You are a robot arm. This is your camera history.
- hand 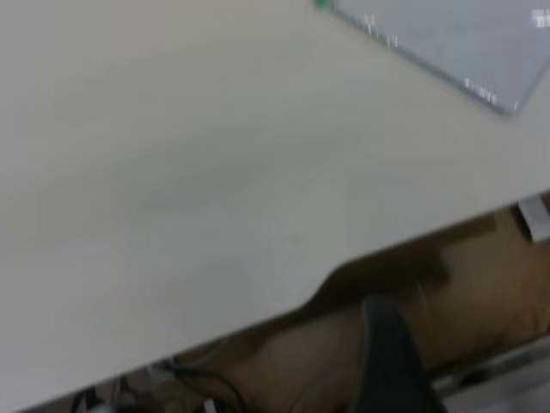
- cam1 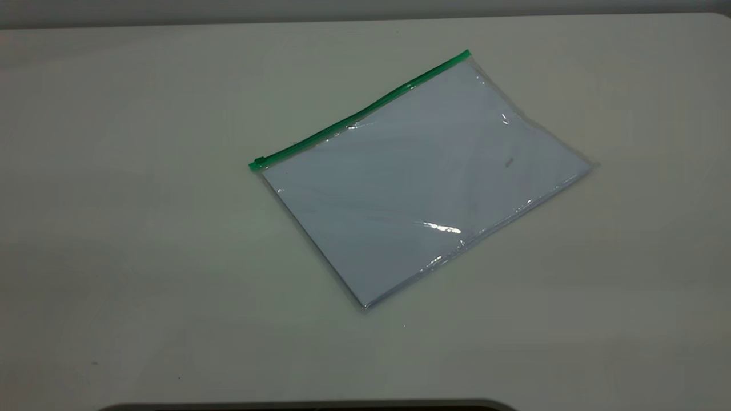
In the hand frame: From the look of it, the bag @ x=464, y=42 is 55 cm from the camera.
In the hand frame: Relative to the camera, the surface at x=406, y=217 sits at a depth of 50 cm.
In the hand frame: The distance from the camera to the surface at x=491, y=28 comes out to 55 cm.
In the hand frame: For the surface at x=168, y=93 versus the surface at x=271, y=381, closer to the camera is the surface at x=168, y=93.
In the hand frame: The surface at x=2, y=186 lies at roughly 50 cm from the camera.
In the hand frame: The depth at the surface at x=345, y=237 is 49 cm.
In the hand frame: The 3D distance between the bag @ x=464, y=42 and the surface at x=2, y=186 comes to 48 cm.
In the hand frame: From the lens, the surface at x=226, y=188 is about 50 cm away.
